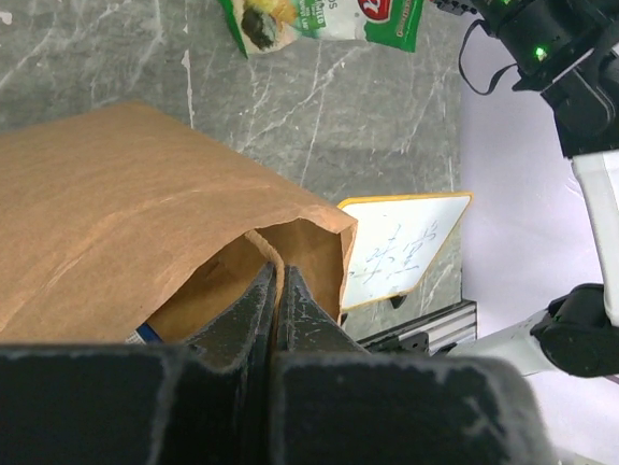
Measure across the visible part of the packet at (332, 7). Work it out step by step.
True size ≈ 23.5 cm
Edges: (224, 7), (421, 7)
Size in the image = 421 - 224 = 197 px
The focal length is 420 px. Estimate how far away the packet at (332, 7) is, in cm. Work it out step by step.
Distance from the camera = focal length * true size / size in the image = 420 * 23.5 / 197 = 50.1 cm
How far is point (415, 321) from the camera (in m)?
0.815
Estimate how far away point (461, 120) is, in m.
0.882
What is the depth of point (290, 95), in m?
0.596
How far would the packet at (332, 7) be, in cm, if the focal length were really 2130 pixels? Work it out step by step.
Distance from the camera = focal length * true size / size in the image = 2130 * 23.5 / 197 = 254.1 cm
